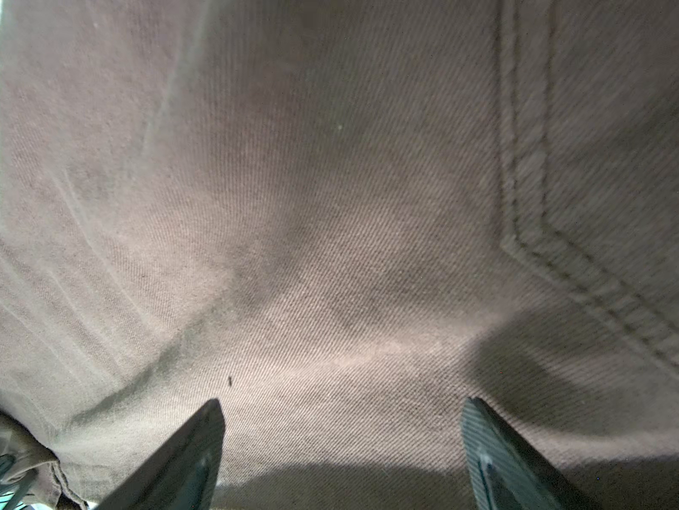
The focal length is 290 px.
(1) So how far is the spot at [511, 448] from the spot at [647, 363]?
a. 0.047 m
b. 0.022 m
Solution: a.
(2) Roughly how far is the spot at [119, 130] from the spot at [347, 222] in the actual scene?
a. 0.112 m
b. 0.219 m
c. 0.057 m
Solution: a.
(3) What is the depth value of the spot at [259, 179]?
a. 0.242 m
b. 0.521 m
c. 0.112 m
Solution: c.
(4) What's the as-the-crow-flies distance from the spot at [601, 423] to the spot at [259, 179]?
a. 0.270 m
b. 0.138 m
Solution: b.
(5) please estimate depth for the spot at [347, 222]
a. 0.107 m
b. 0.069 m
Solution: a.
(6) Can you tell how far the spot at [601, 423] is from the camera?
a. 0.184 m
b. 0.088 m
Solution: b.
